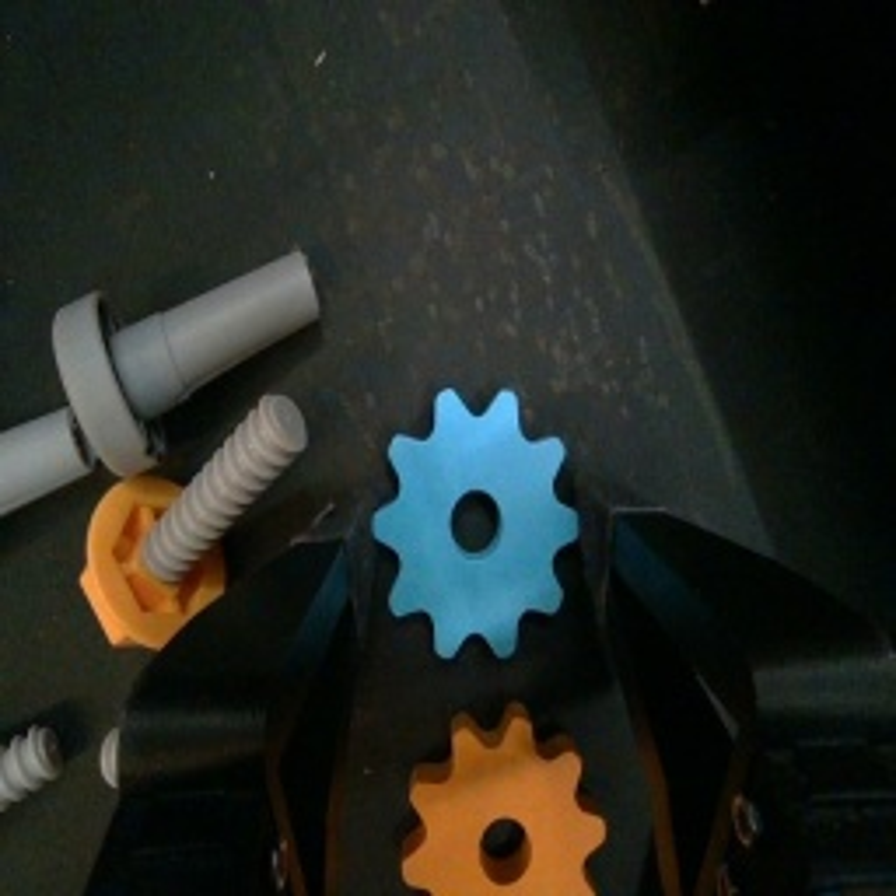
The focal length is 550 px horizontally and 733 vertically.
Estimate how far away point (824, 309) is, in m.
0.146
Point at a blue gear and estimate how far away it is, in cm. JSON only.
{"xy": [488, 593], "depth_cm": 13.7}
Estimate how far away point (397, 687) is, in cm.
14.3
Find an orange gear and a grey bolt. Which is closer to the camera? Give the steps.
Orange gear: at (505, 817), depth: about 14.0 cm
Grey bolt: at (267, 439), depth: about 10.7 cm
Depths: 10.7 < 14.0
Closer to the camera: grey bolt
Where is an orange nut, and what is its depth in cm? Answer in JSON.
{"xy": [127, 603], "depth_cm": 11.6}
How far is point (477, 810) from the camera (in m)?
0.139
